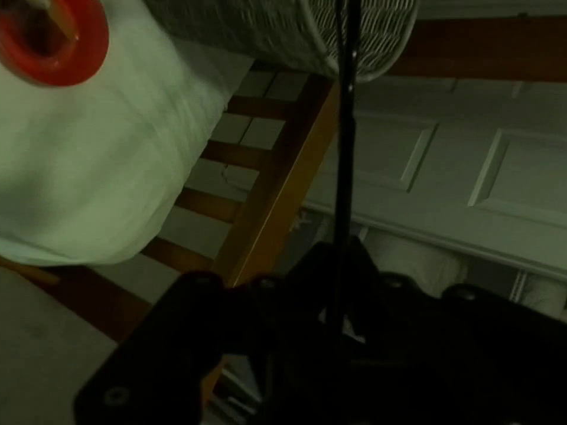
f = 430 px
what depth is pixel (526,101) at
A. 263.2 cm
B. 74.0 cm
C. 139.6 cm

C

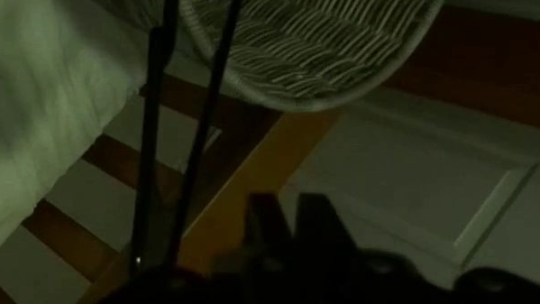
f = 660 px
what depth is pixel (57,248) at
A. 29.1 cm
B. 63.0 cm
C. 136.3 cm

B

